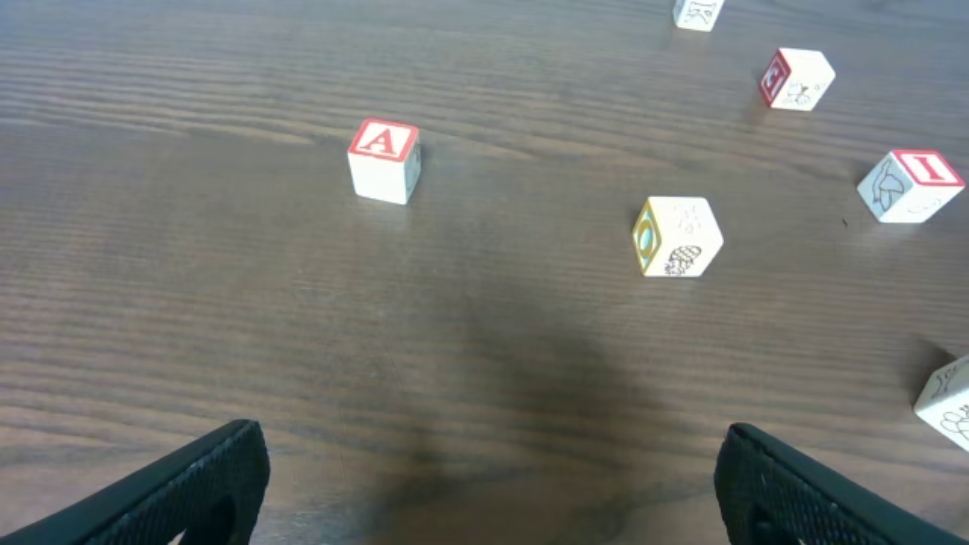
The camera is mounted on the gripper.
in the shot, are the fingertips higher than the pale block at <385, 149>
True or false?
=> False
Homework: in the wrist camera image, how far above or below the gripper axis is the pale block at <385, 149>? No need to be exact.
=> Up 19mm
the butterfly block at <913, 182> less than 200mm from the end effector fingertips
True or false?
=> False
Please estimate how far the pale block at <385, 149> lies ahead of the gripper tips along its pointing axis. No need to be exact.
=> 183mm
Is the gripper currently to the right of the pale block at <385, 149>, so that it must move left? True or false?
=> True
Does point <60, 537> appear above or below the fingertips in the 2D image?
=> Below
